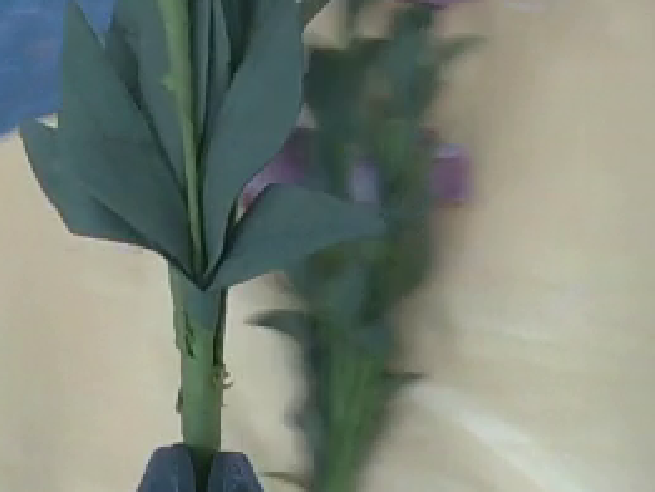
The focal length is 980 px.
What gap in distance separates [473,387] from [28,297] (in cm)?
18.4

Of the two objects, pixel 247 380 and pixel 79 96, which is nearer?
pixel 79 96

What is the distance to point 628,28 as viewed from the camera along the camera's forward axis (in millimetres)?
411

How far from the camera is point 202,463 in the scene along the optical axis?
0.437 ft

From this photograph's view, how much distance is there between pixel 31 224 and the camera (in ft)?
1.363

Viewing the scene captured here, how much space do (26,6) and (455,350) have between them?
0.277 m

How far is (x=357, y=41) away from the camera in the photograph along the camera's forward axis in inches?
14.33

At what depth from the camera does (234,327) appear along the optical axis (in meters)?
0.387

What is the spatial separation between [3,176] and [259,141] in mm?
318

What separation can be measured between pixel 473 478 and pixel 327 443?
0.053 metres

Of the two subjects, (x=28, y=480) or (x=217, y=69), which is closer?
(x=217, y=69)

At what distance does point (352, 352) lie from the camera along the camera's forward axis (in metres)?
0.351

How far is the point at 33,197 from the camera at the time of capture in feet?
1.381

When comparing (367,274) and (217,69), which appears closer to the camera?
(217,69)

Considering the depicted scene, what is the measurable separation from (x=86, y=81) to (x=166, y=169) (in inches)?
0.60

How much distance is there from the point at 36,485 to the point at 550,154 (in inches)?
9.33

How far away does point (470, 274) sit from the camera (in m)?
0.379

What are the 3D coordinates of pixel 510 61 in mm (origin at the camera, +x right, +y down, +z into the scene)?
(73, -73, 415)

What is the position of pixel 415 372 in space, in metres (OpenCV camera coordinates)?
(0.032, 0.047, 0.366)

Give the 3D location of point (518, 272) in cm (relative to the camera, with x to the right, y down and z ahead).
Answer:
(7.0, 1.1, 37.6)

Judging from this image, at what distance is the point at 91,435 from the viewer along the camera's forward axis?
37.5cm
